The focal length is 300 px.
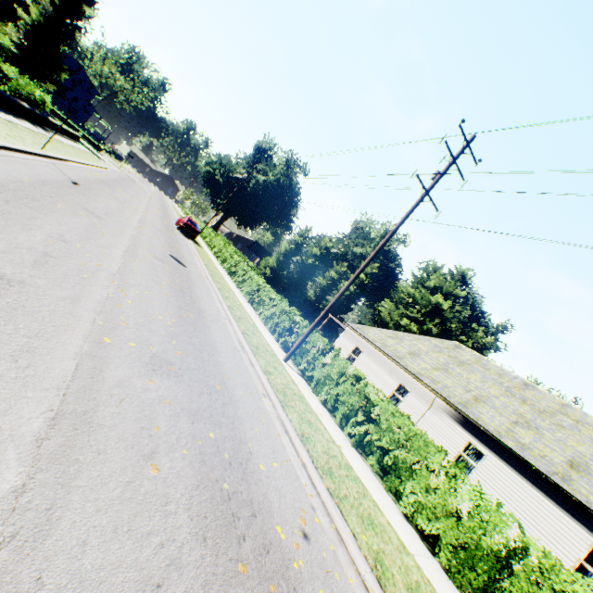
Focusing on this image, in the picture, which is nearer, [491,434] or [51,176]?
[51,176]

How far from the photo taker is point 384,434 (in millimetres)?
8531

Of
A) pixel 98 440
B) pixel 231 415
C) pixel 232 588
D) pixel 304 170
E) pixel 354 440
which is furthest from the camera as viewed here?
pixel 304 170

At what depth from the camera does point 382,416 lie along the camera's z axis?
28.8 ft

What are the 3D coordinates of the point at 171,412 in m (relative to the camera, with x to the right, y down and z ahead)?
(-1.80, 1.68, 4.27)

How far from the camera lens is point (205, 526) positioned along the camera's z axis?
308 centimetres

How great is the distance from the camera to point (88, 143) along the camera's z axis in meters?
40.6

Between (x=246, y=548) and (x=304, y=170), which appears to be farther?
(x=304, y=170)

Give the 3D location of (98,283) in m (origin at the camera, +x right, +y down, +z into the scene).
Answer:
(-4.11, -0.28, 6.16)

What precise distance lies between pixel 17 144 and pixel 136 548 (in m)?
14.5

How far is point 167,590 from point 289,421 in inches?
186

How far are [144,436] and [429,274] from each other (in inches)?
2170

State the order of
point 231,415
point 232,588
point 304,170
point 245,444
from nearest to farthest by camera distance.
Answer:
point 232,588
point 245,444
point 231,415
point 304,170

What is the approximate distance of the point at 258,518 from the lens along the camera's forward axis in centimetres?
373

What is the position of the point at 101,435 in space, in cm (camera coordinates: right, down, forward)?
(-206, 146, 312)

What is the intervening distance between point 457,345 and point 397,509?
18919 millimetres

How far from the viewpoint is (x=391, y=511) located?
672 centimetres

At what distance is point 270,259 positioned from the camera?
47.9m

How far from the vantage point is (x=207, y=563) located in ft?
9.07

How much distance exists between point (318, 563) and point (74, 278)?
20.1ft

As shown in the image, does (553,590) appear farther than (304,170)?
No

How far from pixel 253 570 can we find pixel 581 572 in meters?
15.1

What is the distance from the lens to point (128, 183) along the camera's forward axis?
31875 mm
